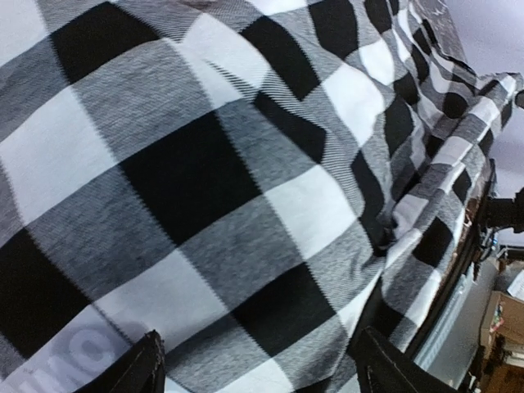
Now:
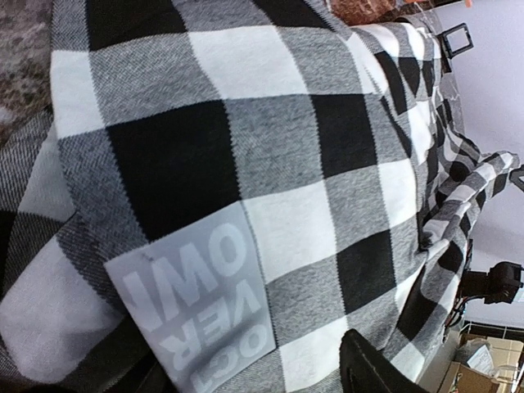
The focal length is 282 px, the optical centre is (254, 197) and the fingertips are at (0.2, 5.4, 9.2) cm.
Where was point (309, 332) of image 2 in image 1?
[233, 381]
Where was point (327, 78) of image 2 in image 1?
[150, 118]
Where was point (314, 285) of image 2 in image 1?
[217, 345]
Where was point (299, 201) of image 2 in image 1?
[153, 282]
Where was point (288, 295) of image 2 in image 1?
[190, 363]
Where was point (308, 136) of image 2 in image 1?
[129, 216]
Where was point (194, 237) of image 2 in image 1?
[55, 349]
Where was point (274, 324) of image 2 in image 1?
[186, 386]
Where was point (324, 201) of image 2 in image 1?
[188, 269]
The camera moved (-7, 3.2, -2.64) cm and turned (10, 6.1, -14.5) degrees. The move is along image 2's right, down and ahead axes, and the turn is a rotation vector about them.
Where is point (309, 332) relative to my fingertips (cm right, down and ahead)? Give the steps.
Match in image 1: (233, 381)
Lens distortion: too large to triangulate
Estimated depth: about 11.5 cm
Right of the camera: about 2.5 cm
Down from the camera: about 6.1 cm
From the fingertips = (right, down, depth) - fingertips = (2.5, 6.1, 11.5) - (0.2, 5.4, 9.2) = (2.3, 0.7, 2.3) cm
Between the fingers? no
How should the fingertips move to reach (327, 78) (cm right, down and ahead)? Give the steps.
Match in image 1: (150, 118)
Lens distortion: noticeable, but triangulation still works here
Without the rotation = (150, 118) rotated by (-10, -6.1, 14.5) degrees = (137, 140)
Shift in x = 137 - 327 = -190 px
Pixels from centre = 137 - 254 = -117 px
Depth = (focal length * move right - pixels from centre * move ahead) / shift = (282 * (-7) - (-117) * (-2.64)) / (-190) = (-1974 - 308.88) / (-190) = -2282.88 / (-190) = 12.0 cm
Right of the camera: about 3.4 cm
Down from the camera: about -5.6 cm
From the fingertips = (right, down, depth) - fingertips = (3.4, -5.6, 12.0) - (0.2, 5.4, 9.2) = (3.2, -11.0, 2.8) cm
Between the fingers? no
